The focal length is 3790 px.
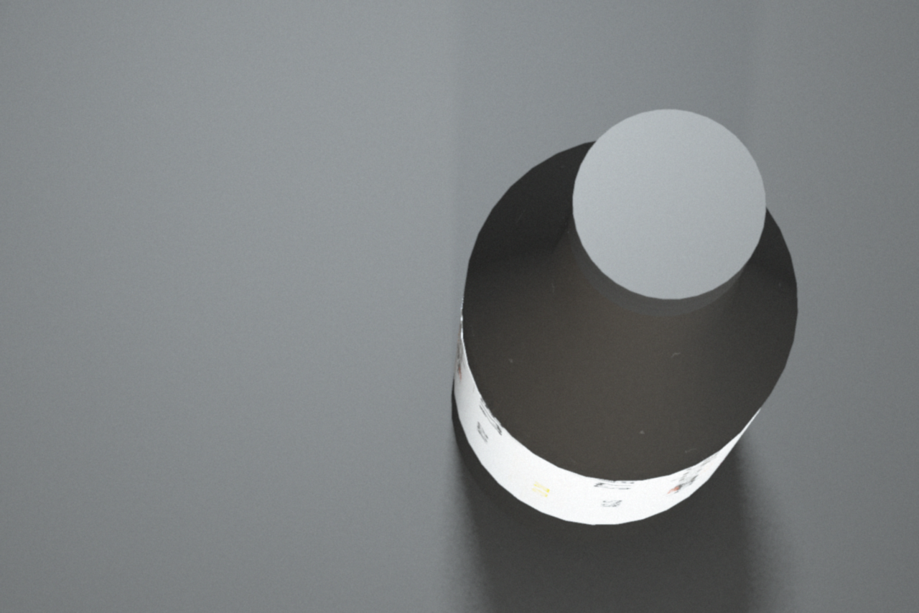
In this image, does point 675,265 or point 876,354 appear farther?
point 876,354

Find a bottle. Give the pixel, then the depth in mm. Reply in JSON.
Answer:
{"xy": [620, 327], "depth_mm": 619}

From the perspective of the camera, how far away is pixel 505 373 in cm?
66.9

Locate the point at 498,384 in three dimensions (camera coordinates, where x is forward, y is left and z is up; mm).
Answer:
(673, -7, -14)

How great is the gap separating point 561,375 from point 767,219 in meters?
0.051

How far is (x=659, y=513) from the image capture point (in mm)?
776

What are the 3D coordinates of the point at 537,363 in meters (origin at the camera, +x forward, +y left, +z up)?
(0.657, -0.014, -0.010)

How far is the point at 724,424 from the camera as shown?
67.1cm

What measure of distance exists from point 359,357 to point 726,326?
7.32 inches

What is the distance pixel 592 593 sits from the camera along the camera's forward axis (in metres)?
0.809

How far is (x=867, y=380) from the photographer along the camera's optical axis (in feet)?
2.682

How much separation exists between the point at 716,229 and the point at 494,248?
8.9cm

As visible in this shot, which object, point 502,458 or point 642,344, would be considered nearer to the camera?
point 642,344

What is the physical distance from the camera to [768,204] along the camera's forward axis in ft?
2.701

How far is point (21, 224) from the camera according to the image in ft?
2.688

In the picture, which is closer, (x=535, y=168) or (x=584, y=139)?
(x=535, y=168)

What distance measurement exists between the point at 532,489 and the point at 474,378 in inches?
2.14

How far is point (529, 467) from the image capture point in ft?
2.353
